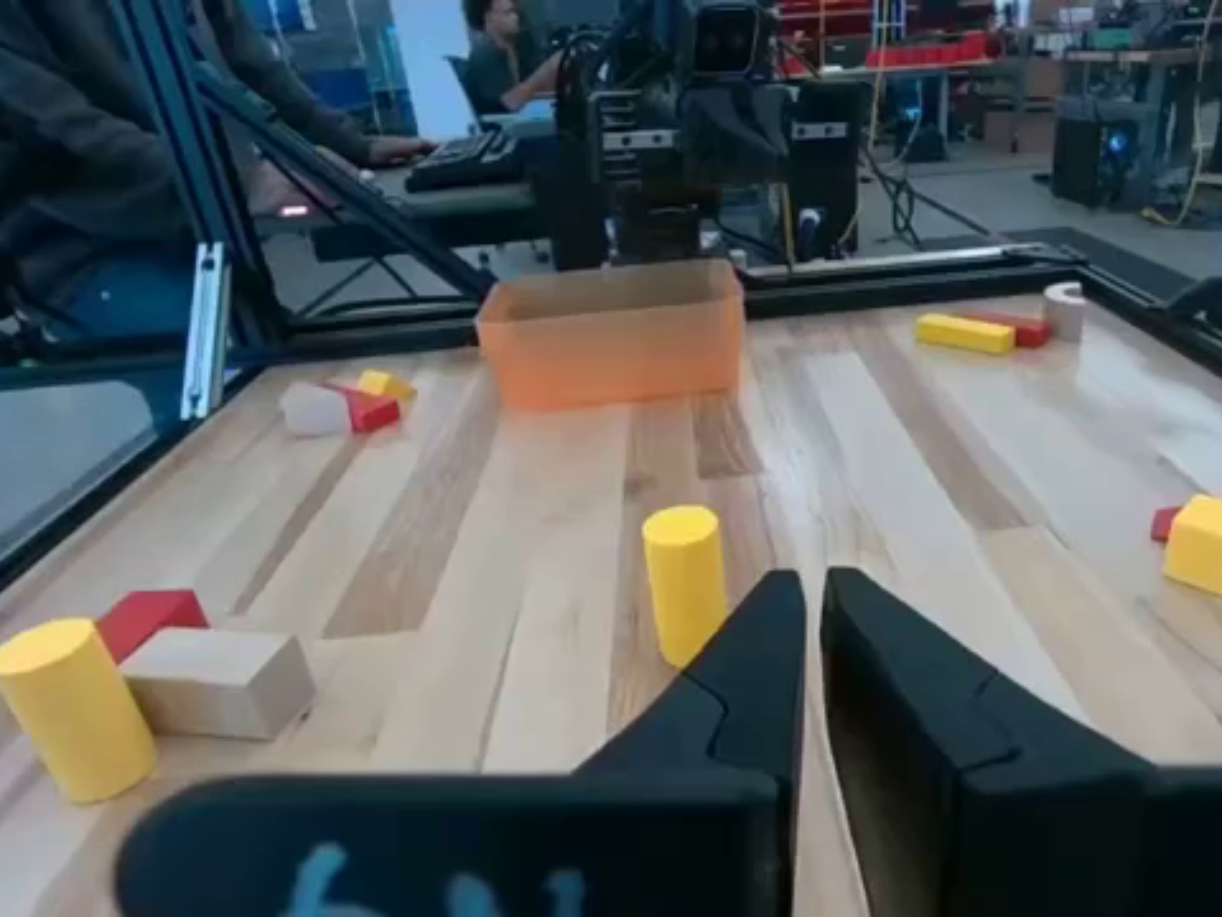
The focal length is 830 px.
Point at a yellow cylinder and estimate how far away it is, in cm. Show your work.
Position in the image: (52, 671)
Edges: (31, 630), (119, 791)
Apparent span = sqrt((119 - 31)^2 + (791 - 630)^2) = 183 px
Physical span ≈ 6.5 cm
Depth = focal length * physical span / apparent span = 830 * 6.5 / 183 = 29.5 cm
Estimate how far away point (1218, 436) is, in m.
0.480
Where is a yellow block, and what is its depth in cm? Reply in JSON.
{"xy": [1218, 531], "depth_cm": 34.7}
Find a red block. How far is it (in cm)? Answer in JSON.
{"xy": [148, 612], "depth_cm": 34.2}
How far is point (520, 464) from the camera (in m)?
0.514
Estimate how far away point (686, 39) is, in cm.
52.2
